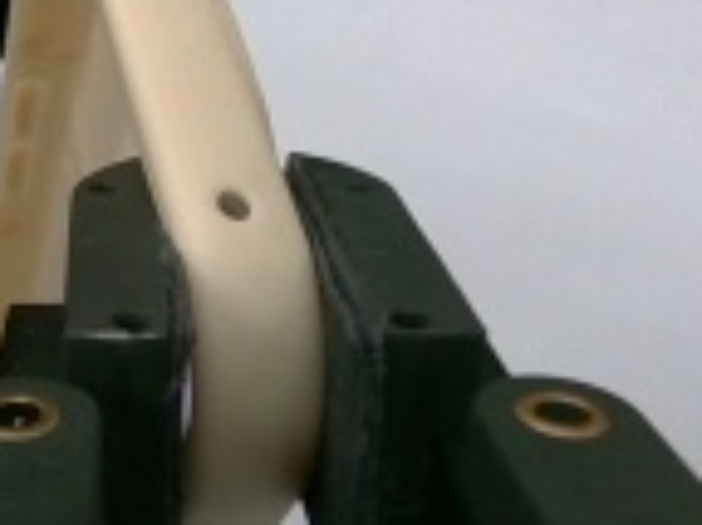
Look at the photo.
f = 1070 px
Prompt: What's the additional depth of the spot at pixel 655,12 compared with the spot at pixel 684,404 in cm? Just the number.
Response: 12.4

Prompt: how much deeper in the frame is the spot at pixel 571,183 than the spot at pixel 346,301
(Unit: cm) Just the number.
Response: 28.6

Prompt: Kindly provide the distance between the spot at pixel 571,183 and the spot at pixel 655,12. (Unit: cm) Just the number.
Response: 9.8

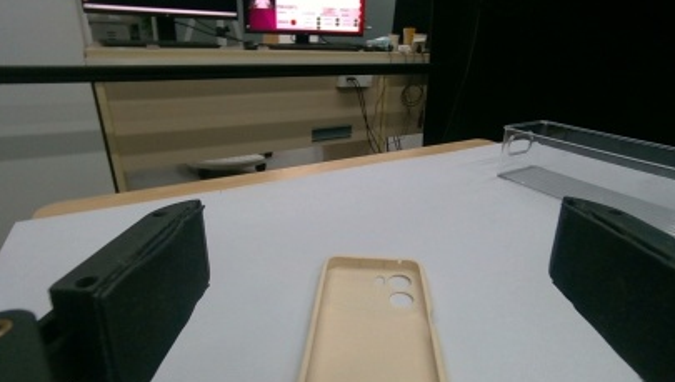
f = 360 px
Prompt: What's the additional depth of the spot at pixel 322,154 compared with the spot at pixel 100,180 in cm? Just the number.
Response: 92.0

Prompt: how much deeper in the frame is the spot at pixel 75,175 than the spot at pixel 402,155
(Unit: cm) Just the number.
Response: 56.2

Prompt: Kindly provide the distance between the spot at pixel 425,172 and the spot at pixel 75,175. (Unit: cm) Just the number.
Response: 124.0

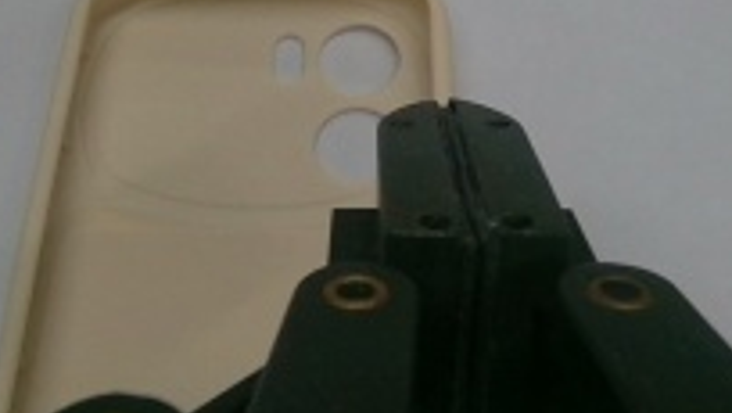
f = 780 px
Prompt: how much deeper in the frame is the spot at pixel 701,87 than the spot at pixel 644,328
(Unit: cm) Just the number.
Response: 10.5

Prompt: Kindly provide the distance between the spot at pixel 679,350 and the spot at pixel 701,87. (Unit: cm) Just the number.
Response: 12.4

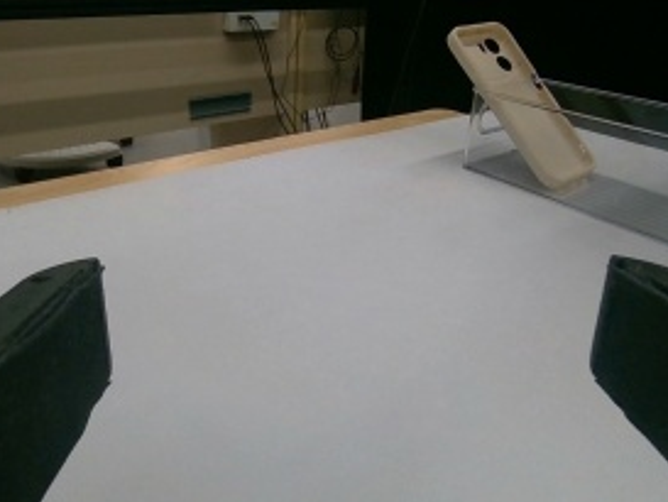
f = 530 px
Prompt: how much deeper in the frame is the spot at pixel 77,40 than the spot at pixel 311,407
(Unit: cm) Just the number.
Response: 103.0

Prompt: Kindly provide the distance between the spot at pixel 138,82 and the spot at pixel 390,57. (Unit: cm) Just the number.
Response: 71.0

